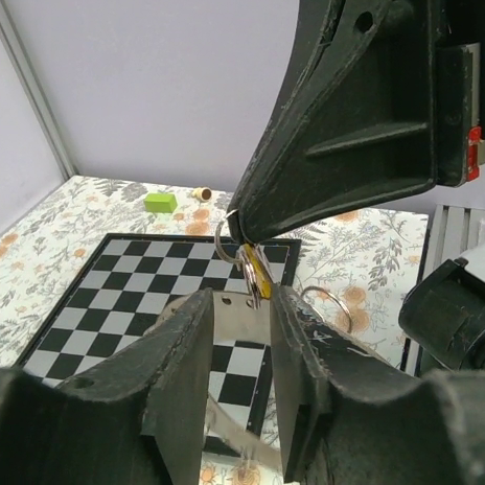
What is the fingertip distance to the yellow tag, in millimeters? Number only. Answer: 16
